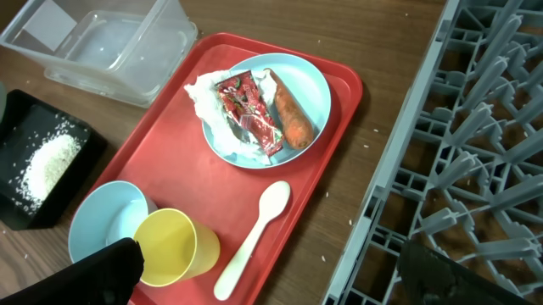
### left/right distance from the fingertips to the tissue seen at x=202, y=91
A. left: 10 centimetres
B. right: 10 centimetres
A

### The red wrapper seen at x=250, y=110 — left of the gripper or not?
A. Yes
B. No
A

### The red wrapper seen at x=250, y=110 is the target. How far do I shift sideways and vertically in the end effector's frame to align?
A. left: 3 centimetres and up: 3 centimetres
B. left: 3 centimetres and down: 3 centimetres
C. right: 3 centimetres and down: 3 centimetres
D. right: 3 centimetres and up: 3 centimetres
B

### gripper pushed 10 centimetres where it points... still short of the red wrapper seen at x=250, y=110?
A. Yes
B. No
A

